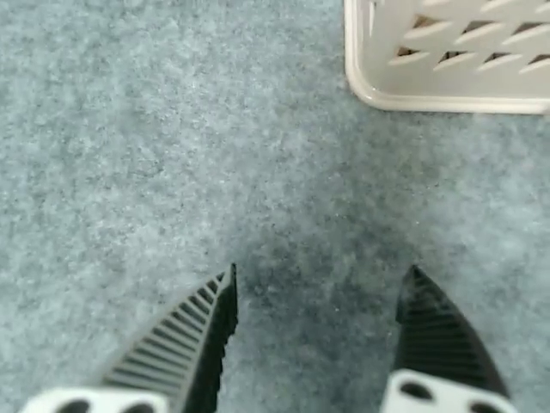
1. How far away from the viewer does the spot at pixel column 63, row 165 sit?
I'd estimate 15.0 centimeters.
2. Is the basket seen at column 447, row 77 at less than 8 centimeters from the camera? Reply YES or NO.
NO.
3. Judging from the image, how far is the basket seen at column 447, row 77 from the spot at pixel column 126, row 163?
That's roughly 12.5 centimeters.
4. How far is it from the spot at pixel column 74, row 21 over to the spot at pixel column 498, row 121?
Around 17.4 centimeters.
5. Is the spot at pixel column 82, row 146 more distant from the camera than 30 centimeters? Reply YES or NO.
NO.
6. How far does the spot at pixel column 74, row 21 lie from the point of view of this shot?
15.8 centimeters from the camera.
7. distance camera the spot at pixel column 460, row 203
The spot at pixel column 460, row 203 sits about 15.2 centimeters away.
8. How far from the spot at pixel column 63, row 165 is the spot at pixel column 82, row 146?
~1.0 centimeters
